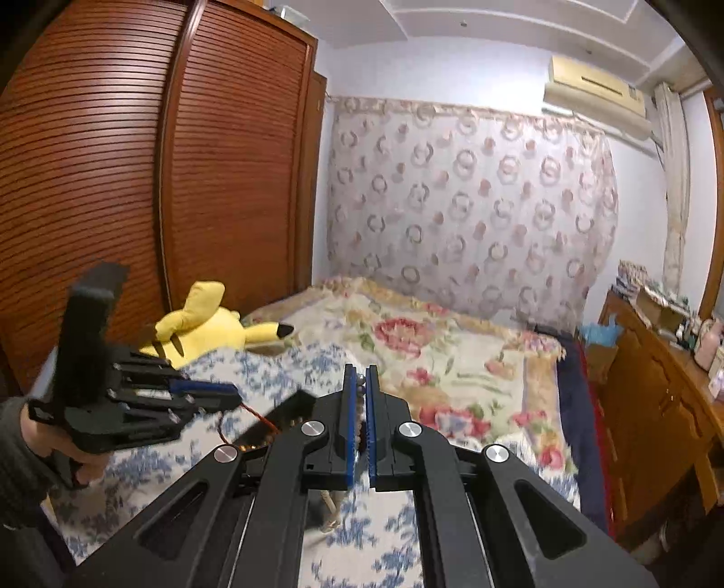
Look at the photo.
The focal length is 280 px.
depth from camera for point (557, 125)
4.2 ft
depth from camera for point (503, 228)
5.7 ft
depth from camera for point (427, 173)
6.1 ft
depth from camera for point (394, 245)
7.1 ft
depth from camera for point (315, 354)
2.7 ft
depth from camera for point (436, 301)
7.1 ft
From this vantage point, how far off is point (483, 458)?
0.2 ft
